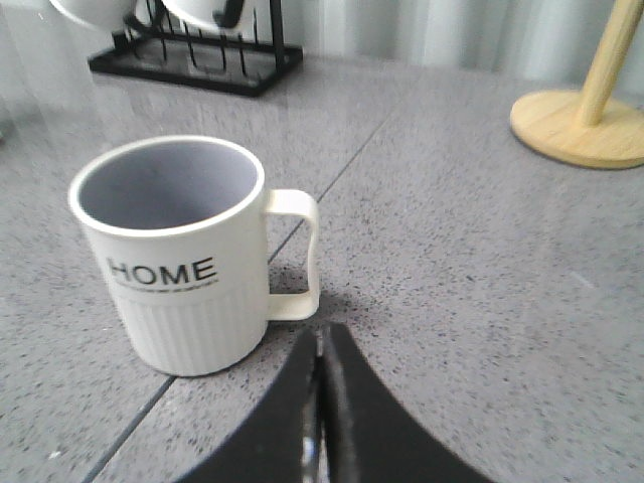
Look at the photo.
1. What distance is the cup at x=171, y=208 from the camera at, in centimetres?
That's 26 cm.
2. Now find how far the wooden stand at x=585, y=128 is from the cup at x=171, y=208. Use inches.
Close to 14 in.
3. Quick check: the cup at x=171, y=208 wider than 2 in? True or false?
True.
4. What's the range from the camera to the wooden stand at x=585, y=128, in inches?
Depth: 17 in.
